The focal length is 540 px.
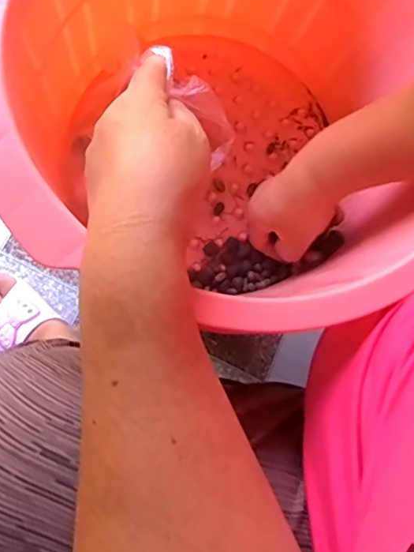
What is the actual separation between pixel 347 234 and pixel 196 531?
0.306 meters

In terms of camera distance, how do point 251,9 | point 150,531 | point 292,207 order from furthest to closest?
point 251,9, point 292,207, point 150,531

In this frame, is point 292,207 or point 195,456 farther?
point 292,207

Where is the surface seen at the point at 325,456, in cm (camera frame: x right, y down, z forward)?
(6.5, 9.7, 33.5)

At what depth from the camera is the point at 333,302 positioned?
0.327m

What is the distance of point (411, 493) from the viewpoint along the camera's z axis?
23.0 cm

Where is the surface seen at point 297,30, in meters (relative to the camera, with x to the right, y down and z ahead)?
(0.095, -0.254, 0.525)

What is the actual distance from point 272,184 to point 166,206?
0.680ft

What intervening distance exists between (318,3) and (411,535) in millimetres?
442

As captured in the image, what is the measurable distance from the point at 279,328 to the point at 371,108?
16.7 centimetres

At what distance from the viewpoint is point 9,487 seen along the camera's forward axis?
0.295m

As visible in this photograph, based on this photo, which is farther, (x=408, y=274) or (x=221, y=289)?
(x=221, y=289)

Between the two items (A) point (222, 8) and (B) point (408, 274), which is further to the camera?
(A) point (222, 8)

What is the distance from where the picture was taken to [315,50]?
0.531 metres

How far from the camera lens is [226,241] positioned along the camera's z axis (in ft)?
1.753

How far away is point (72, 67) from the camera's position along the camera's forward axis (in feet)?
1.563

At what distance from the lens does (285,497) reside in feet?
1.137

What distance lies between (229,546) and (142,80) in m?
0.239

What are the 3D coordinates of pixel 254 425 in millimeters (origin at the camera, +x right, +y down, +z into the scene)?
(29, 90, 370)

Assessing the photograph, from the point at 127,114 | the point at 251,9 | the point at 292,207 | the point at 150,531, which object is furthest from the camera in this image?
the point at 251,9

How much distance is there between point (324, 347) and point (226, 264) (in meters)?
0.165

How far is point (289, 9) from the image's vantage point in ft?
1.665

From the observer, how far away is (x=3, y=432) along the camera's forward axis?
12.08 inches
